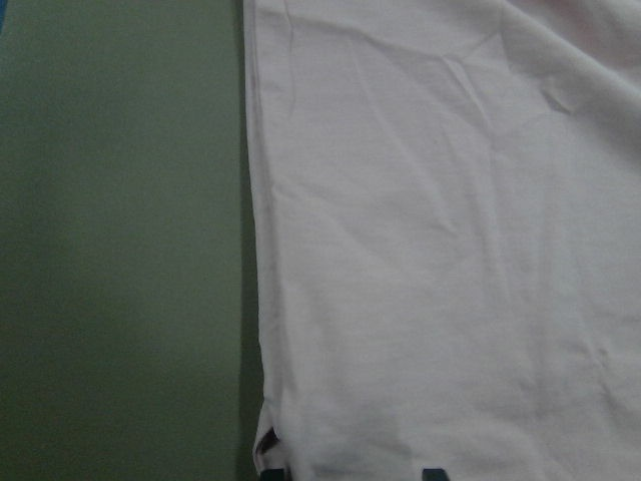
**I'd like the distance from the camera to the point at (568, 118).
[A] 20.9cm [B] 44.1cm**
[A]

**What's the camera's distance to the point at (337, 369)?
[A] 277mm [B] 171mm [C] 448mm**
[B]

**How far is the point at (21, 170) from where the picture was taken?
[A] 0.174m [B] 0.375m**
[A]

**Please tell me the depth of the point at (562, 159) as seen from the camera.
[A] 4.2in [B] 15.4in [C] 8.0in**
[C]

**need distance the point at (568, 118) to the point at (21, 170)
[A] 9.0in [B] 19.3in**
[A]

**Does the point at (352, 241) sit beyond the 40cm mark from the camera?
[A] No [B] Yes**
[A]

